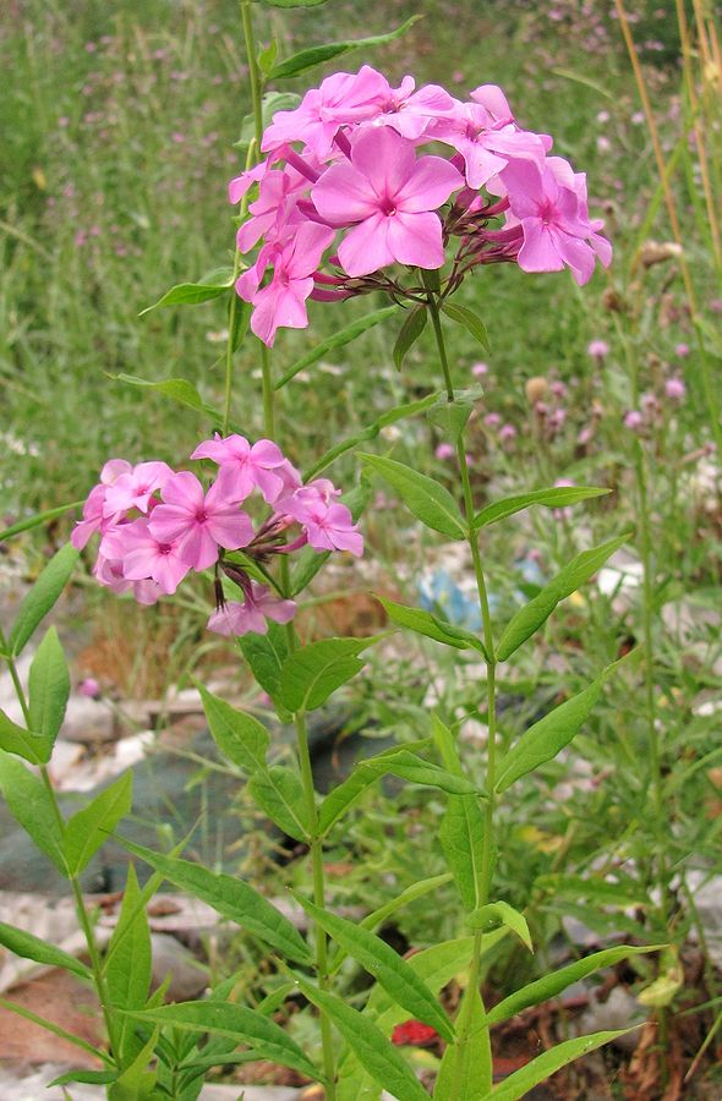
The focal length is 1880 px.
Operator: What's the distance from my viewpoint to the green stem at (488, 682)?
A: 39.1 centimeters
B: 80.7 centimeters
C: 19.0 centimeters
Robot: A: 39.1 centimeters
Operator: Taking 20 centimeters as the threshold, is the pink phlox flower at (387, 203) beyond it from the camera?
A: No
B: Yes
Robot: B: Yes
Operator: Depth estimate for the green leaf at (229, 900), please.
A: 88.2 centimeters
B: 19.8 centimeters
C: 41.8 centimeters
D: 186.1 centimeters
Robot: C: 41.8 centimeters
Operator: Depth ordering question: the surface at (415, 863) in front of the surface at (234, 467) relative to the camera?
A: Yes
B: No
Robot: B: No
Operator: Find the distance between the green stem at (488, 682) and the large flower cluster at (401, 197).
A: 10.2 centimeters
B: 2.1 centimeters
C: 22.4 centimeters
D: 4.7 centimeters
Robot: A: 10.2 centimeters
